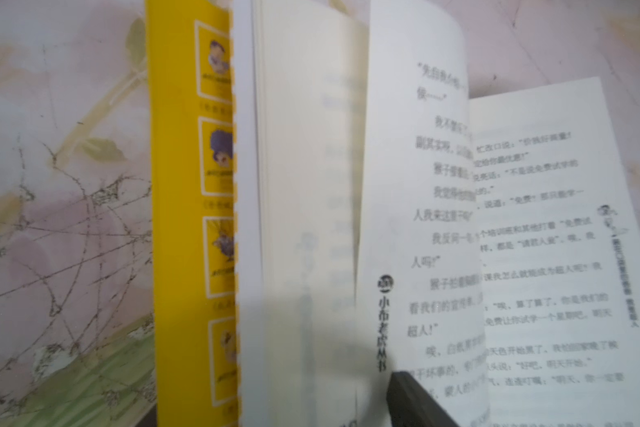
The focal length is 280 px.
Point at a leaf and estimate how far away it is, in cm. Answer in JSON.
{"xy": [134, 40], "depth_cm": 15.0}
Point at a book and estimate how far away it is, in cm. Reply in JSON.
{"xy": [439, 246], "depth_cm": 10.3}
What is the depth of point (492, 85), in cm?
20.3
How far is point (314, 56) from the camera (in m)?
0.086
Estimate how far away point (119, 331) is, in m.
0.138
